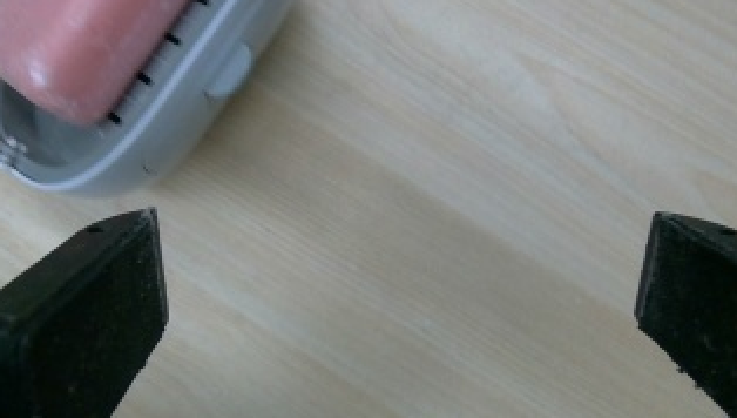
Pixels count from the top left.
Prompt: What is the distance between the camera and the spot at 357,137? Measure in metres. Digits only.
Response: 0.211

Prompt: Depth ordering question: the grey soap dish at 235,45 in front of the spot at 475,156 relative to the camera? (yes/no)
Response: yes

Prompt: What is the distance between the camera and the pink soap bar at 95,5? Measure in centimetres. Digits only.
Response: 15.1

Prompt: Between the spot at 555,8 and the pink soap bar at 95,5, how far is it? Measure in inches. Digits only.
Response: 7.0

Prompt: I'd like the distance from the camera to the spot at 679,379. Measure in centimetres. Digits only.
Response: 20.9

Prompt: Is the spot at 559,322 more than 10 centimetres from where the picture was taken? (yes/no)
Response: yes

